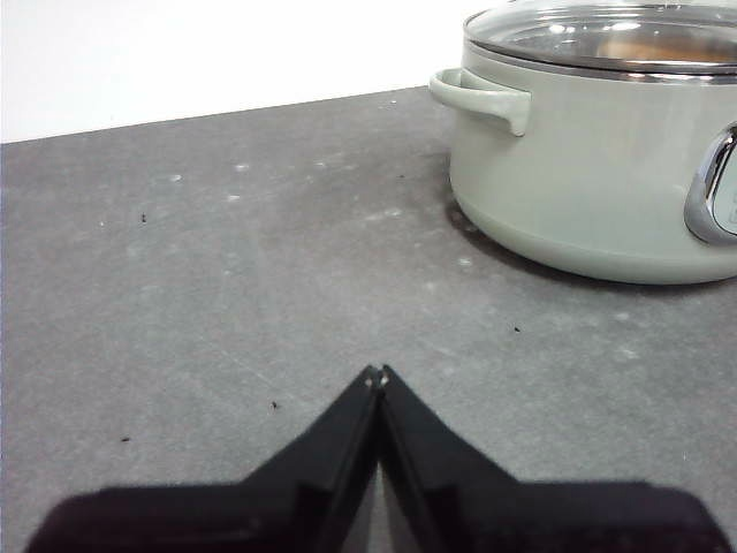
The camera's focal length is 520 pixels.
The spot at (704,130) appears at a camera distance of 10.3 inches.
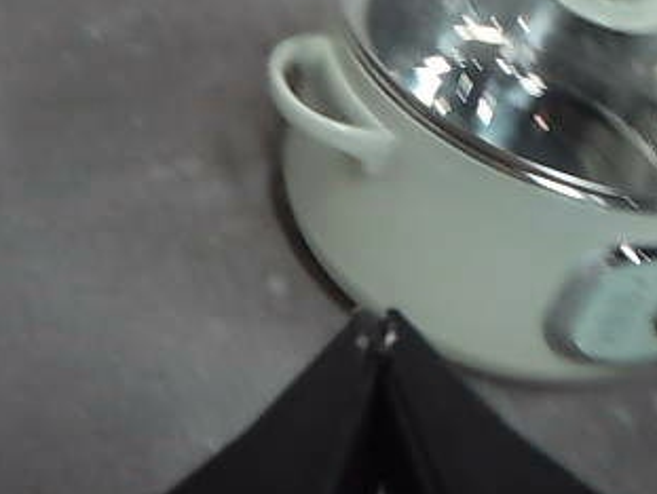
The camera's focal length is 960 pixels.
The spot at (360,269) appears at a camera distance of 17.4 inches.
